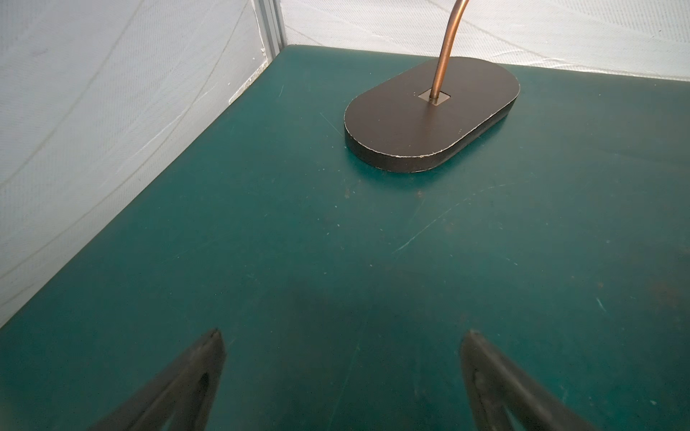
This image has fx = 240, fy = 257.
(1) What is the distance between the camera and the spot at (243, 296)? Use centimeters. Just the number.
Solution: 16.6
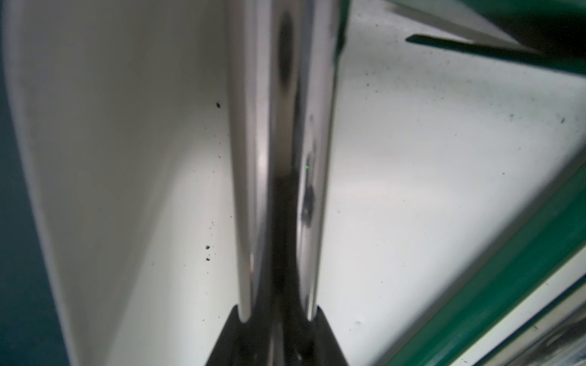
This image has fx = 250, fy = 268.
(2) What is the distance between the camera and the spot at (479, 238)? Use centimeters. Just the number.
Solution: 15.2
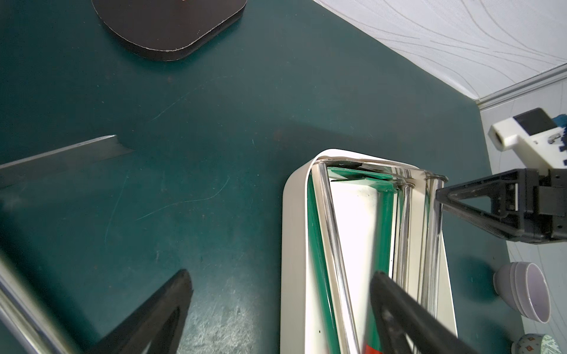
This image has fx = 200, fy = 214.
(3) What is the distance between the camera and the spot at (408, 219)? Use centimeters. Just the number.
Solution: 31.5
